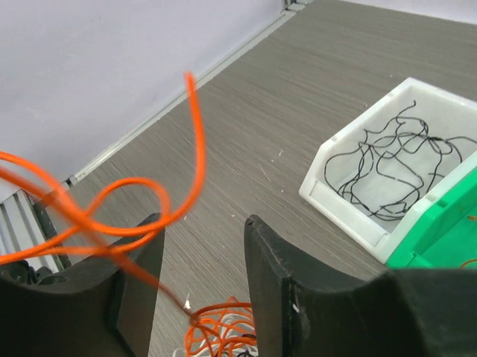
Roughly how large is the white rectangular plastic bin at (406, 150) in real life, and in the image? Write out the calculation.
Physical span ≈ 18.8 cm
Edge pixels: (334, 222), (461, 96)
Span in pixels = sqrt((461 - 334)^2 + (222 - 96)^2) = 179 px
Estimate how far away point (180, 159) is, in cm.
52.8
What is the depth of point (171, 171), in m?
0.518
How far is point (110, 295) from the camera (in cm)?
7.1
